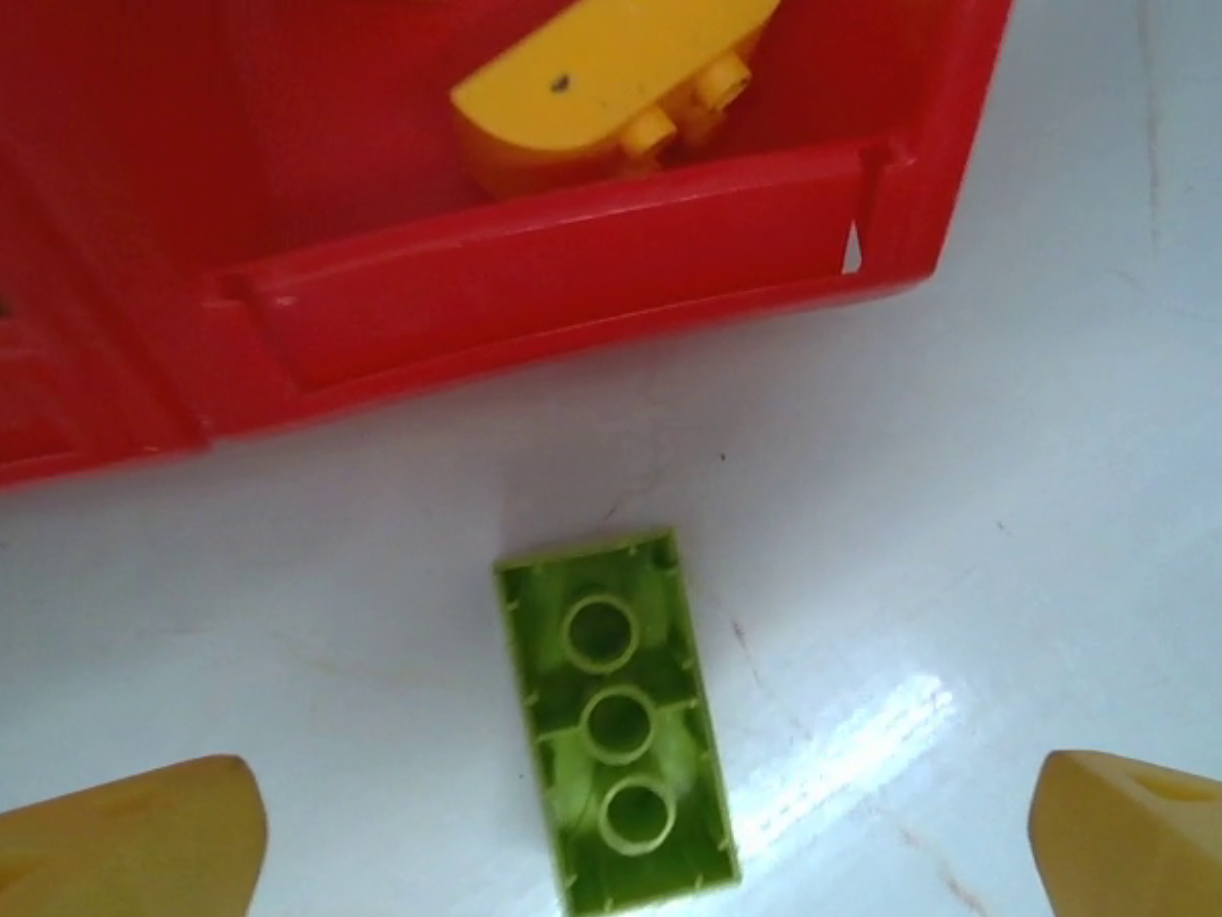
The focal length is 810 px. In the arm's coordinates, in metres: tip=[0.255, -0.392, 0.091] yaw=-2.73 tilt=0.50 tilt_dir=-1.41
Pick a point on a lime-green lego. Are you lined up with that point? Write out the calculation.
Lime-green lego: at (615, 722)
Where the gripper would land: (607, 702)
Offset right in the image ≈ 0.001 m
Offset up in the image ≈ -0.004 m
Image right, in the arm's axes = (cos(yaw), sin(yaw)) = (cos(-2.73), sin(-2.73)) = (-0.916, -0.400)
Image up, in the arm's axes = (-sin(yaw), cos(yaw)) = (0.400, -0.916)
Move = offset right * image right + offset up * image up = 0.001 * (-0.916, -0.400) + (-0.004) * (0.400, -0.916) = (-0.003, 0.003) m
Target = tip + move = (0.255, -0.392) + (-0.003, 0.003) = (0.252, -0.389) m
Distance to move = sqrt((-0.003)^2 + 0.003^2) = 0.004 m
Lined up (within 0.02 m)? 0.004 < 0.02, so yes
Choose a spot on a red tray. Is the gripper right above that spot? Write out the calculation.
Red tray: at (530, 289)
Where the gripper would land: (607, 702)
Offset right in the image ≈ -0.012 m
Offset up in the image ≈ 0.067 m
Image right, in the arm's axes = (cos(yaw), sin(yaw)) = (cos(-2.73), sin(-2.73)) = (-0.916, -0.400)
Image up, in the arm's axes = (-sin(yaw), cos(yaw)) = (0.400, -0.916)
Move = offset right * image right + offset up * image up = -0.012 * (-0.916, -0.400) + 0.067 * (0.400, -0.916) = (0.038, -0.057) m
Target = tip + move = (0.255, -0.392) + (0.038, -0.057) = (0.293, -0.449) m
Distance to move = sqrt(0.038^2 + (-0.057)^2) = 0.069 m
Lined up (within 0.02 m)? 0.069 >= 0.02, so no
